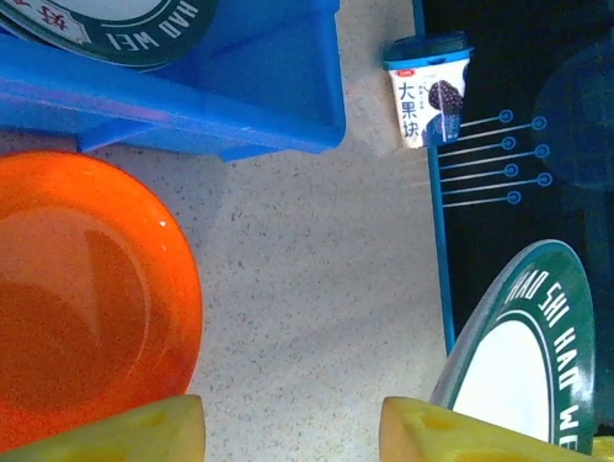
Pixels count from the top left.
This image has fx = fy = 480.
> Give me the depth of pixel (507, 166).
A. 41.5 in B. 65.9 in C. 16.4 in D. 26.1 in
D
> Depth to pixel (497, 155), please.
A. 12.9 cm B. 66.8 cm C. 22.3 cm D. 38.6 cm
B
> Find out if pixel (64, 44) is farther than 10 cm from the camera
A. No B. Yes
B
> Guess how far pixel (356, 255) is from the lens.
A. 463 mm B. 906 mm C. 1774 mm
A
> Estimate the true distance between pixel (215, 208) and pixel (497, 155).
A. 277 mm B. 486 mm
B
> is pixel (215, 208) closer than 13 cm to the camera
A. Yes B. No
B
